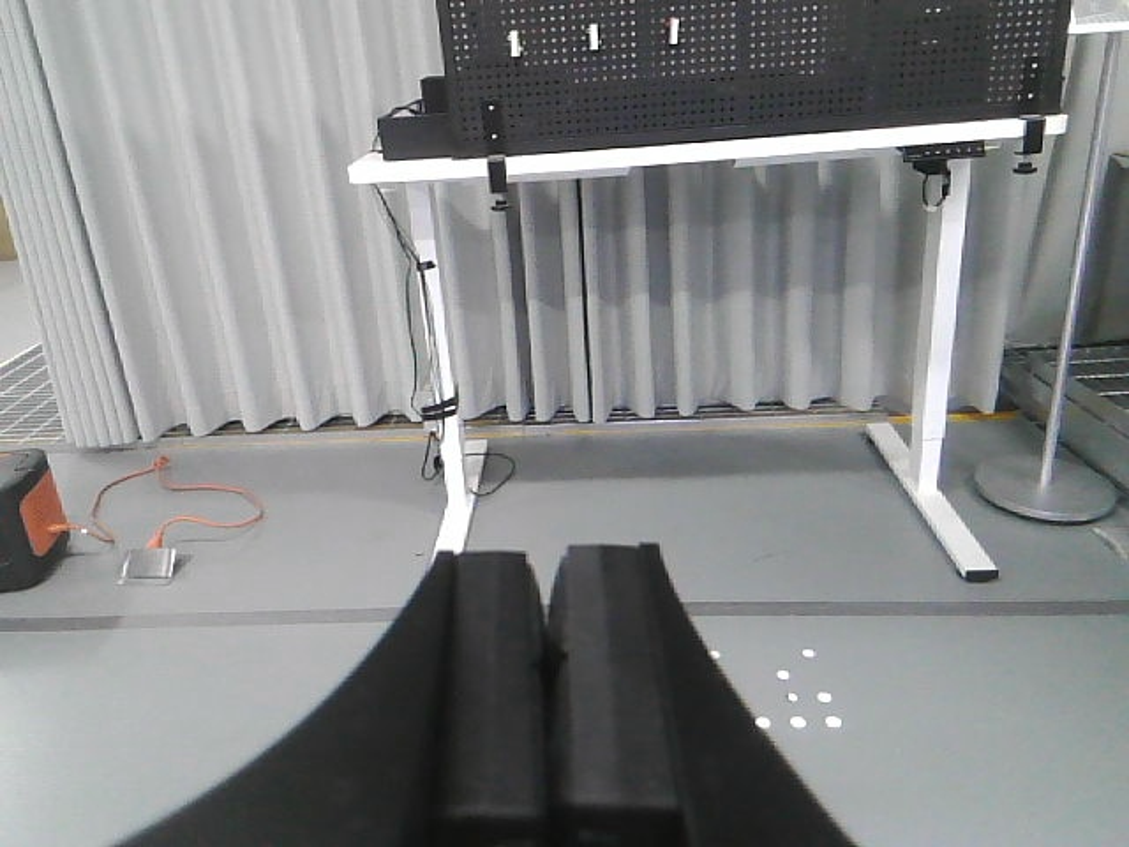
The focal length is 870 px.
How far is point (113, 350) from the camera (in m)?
2.39
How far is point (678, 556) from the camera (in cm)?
178.9
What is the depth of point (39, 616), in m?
1.76
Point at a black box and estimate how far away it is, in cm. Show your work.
Location: (27, 516)
Edges: (34, 449), (34, 586)
Apparent size = 586 - 449 = 137 px
Real size ≈ 29.3 cm
Depth = focal length * real size / apparent size = 870 * 29.3 / 137 = 186.1 cm
